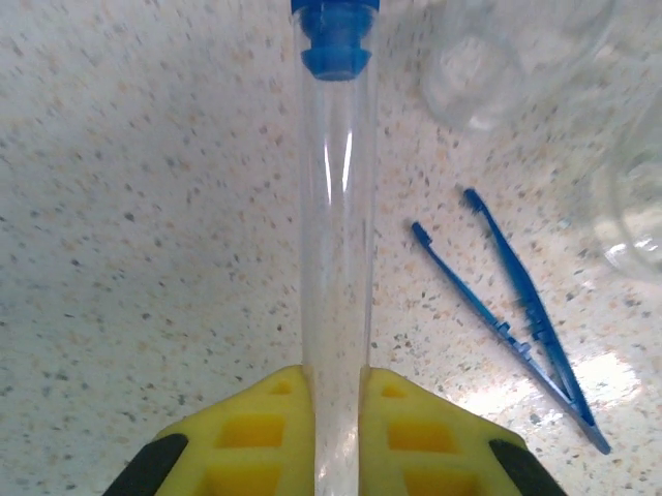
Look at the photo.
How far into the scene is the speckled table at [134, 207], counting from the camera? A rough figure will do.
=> The range from the camera to the speckled table at [134, 207] is 16 centimeters.
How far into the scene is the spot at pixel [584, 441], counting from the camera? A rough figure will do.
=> The range from the camera to the spot at pixel [584, 441] is 15 centimeters.
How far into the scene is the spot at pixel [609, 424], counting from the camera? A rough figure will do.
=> The range from the camera to the spot at pixel [609, 424] is 15 centimeters.
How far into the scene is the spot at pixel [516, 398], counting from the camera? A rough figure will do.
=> The range from the camera to the spot at pixel [516, 398] is 15 centimeters.
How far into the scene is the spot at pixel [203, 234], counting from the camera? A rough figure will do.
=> The range from the camera to the spot at pixel [203, 234] is 16 centimeters.
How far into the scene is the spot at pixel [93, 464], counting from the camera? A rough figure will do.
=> The range from the camera to the spot at pixel [93, 464] is 15 centimeters.
